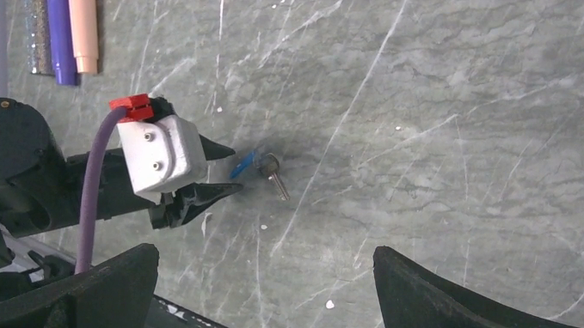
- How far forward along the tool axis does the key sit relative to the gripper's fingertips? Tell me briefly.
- 20.6 cm.
